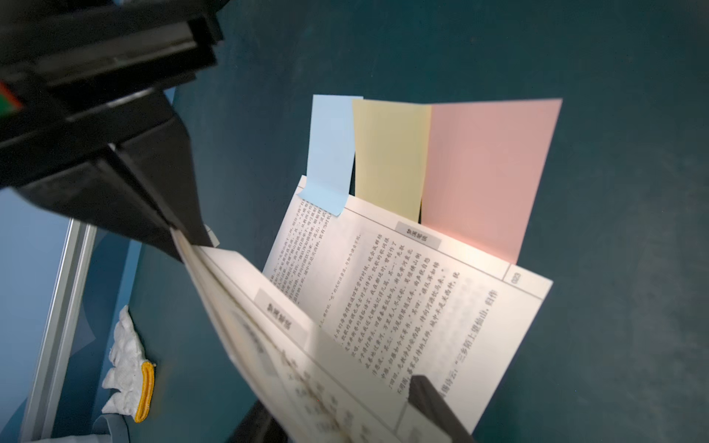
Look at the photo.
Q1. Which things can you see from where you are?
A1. I can see an open book, three coloured sticky notes, black gripper parts, a white glove with a yellow cuff, and a pale metal rail.

Q2. How far away does the blue sticky note at 329,153 sit from the point where this was shot? [centimeters] Digits only.
A2. 20.3

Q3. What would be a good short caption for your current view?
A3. Gripper turning a book's pages

Q4. Which of the spot at 398,263 or the spot at 294,247 is the shorter distance from the camera?
A4. spot at 398,263

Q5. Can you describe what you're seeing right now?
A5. A black gripper is holding some pages of an open book printed in Chinese, with blue, yellow and pink sticky notes poking out of it, on a dark green surface.

Q6. Identify whichever of the spot at 359,259 and the spot at 593,423 lies farther from the camera.
A6. spot at 359,259

